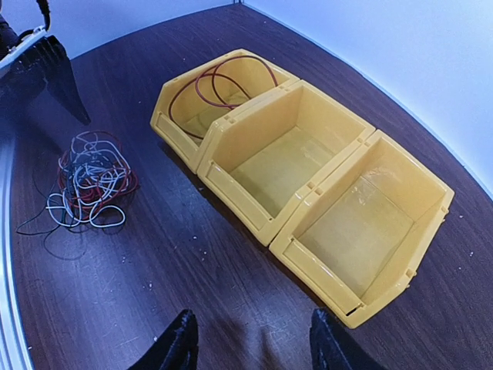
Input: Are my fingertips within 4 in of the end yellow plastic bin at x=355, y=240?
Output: no
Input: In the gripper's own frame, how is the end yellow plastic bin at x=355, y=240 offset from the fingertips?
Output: 4.8 in to the right; 3.5 in down; 6.8 in forward
